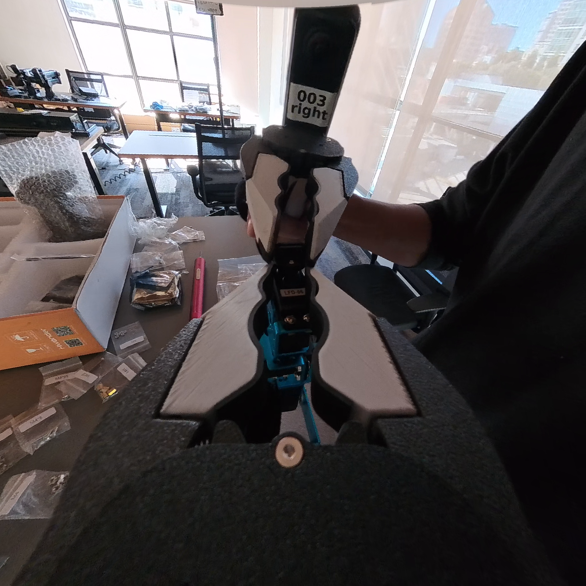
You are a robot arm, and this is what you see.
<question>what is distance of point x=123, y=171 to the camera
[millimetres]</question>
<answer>3466 millimetres</answer>
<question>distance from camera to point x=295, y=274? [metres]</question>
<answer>0.138 metres</answer>
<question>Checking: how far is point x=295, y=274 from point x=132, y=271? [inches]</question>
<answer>17.5 inches</answer>
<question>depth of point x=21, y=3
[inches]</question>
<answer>144.3 inches</answer>
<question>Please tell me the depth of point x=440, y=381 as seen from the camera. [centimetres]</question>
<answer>7.1 centimetres</answer>
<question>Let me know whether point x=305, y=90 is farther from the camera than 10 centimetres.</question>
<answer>Yep</answer>
